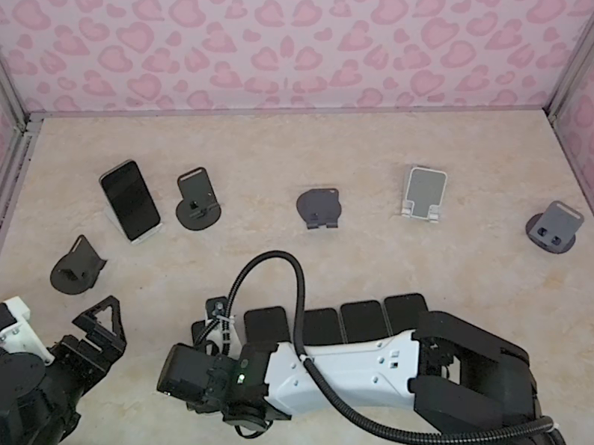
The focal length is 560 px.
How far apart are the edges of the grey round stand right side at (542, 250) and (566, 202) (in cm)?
9.4
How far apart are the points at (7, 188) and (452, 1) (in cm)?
95.4
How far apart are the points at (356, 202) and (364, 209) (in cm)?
2.1
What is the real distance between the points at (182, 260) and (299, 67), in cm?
46.8
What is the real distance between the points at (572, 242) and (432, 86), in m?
0.423
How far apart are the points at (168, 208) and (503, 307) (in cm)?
61.6
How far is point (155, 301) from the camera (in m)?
0.960
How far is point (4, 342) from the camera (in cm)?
61.8
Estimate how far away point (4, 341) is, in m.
0.618
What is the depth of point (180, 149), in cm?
117.2
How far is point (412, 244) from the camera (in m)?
1.022
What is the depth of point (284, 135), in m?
1.191
